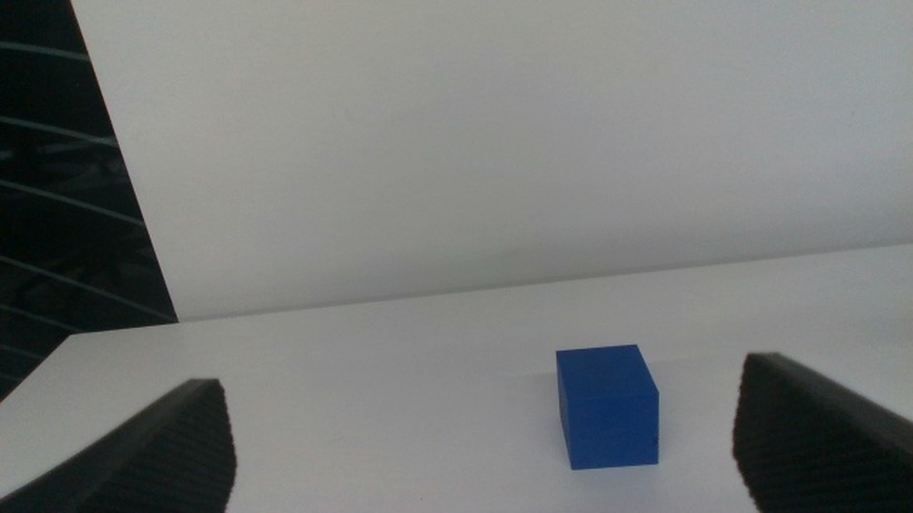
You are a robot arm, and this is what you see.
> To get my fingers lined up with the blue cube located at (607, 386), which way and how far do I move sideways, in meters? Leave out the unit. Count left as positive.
-0.079
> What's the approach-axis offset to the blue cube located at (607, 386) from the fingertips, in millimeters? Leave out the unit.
205
